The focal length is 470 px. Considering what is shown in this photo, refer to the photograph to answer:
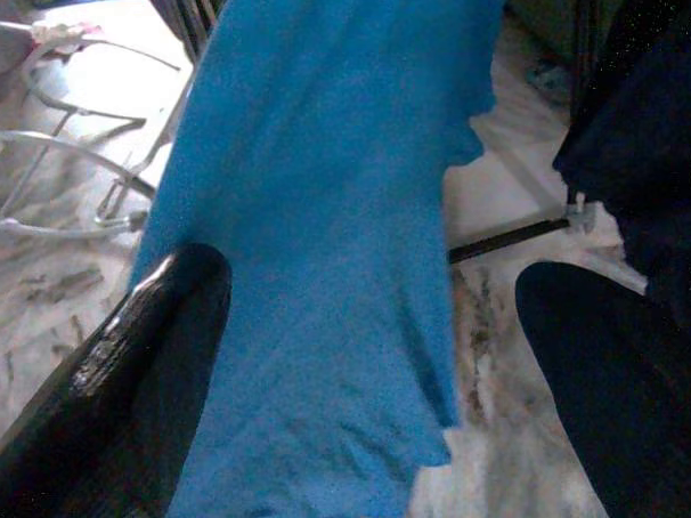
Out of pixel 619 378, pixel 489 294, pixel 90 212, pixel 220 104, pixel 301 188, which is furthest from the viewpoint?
pixel 90 212

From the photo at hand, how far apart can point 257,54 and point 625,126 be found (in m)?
0.220

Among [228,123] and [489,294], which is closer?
[228,123]

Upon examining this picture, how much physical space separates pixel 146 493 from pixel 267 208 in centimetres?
7.4

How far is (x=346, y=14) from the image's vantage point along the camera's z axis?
11.3cm

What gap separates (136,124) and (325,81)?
1.209 meters

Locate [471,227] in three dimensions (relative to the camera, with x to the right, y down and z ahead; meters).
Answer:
(0.240, -0.059, 0.879)

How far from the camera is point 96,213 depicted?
3.345 feet

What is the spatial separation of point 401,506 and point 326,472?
2.26 inches

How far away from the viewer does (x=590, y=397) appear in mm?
76

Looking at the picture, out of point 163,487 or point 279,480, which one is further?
point 279,480

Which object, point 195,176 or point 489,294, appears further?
point 489,294

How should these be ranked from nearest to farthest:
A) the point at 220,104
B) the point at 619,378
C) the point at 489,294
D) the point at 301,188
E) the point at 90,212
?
the point at 619,378
the point at 220,104
the point at 301,188
the point at 489,294
the point at 90,212

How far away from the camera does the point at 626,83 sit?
0.760 feet

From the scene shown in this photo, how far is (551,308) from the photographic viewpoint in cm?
8.8

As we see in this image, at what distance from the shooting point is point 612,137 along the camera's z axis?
0.809 ft

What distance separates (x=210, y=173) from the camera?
9.7cm

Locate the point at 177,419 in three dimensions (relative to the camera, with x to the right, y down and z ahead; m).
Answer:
(-0.026, 0.024, 0.070)

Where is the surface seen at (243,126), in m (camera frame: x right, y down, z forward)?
(-0.022, -0.029, 0.100)

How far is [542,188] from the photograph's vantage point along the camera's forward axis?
2.961 ft

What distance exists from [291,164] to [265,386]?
6.9 cm

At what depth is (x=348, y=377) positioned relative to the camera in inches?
6.85

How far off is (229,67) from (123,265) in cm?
95.2
